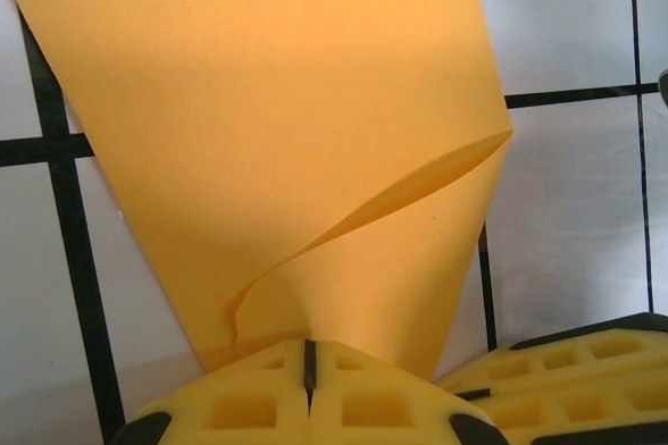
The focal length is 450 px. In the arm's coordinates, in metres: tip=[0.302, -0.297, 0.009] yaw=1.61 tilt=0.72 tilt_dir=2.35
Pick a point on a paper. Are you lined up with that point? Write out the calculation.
Paper: pixel (284, 92)
Where the gripper would land if lowered vertically: (302, 359)
Offset right in the picture ≈ -0.006 m
Offset up in the picture ≈ 0.056 m
Picture right, in the arm's axes = (cos(yaw), sin(yaw)) = (cos(1.61), sin(1.61)) = (-0.039, 0.999)
Picture up, in the arm's axes = (-sin(yaw), cos(yaw)) = (-0.999, -0.039)
Move = offset right * picture right + offset up * picture up = -0.006 * (-0.039, 0.999) + 0.056 * (-0.999, -0.039) = (-0.056, -0.008) m
Target = tip + move = (0.302, -0.297) + (-0.056, -0.008) = (0.246, -0.305) m
Length of the move = sqrt((-0.056)^2 + (-0.008)^2) = 0.057 m
Lined up (within 0.02 m)? 0.057 >= 0.02, so no
